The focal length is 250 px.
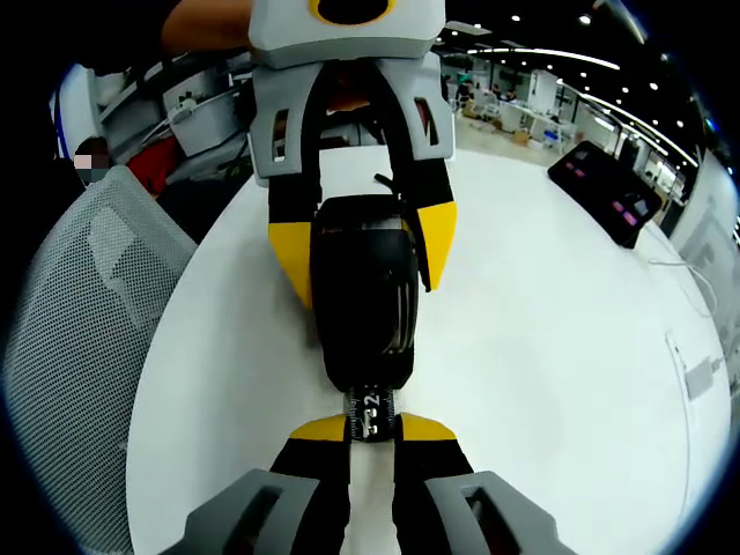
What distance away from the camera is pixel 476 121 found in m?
3.02

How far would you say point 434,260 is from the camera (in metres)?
0.12

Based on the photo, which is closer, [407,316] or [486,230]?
[407,316]

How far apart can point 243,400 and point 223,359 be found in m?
0.04

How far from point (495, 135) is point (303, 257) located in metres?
4.12

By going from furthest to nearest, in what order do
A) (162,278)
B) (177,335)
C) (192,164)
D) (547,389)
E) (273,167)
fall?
(192,164) → (162,278) → (177,335) → (547,389) → (273,167)

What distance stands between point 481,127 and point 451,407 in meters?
4.29

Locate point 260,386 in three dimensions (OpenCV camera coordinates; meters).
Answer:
(-0.071, 0.059, 0.137)

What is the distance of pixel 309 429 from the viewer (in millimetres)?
85

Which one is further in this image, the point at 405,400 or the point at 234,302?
the point at 234,302

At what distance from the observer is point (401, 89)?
85 millimetres

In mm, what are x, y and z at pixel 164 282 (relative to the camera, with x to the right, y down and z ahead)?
(-244, -13, 210)

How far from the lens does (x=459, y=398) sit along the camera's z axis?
0.423 ft

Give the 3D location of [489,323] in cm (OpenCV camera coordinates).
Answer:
(8.2, 2.1, 15.8)

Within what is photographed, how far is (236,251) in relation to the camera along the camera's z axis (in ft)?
0.72

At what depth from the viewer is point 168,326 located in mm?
164

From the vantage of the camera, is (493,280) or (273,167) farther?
(493,280)

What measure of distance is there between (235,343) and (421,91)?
7.64 inches

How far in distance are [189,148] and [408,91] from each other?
1.32 metres

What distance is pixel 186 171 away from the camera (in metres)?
0.79

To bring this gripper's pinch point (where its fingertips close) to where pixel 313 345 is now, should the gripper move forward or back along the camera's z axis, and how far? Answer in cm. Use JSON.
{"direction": "forward", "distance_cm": 3.2}

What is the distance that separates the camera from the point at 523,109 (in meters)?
2.60

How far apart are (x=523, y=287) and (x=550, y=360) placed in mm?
66

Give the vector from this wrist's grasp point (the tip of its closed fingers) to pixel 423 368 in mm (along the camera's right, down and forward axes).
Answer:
(27, -16, 18)

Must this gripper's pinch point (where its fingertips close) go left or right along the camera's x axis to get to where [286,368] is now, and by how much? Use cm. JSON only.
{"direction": "left", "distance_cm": 5.9}

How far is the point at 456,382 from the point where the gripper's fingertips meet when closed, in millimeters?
48

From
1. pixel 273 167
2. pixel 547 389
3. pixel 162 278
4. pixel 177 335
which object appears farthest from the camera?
pixel 162 278
